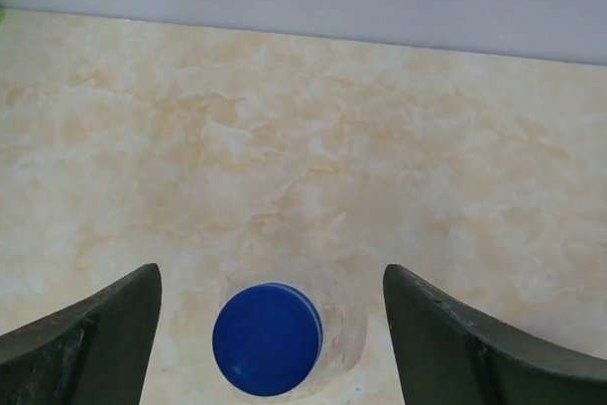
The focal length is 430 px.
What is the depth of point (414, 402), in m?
0.11
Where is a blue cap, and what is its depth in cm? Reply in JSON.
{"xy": [269, 331], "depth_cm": 11.5}
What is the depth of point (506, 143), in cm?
35.5
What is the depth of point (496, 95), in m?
0.36
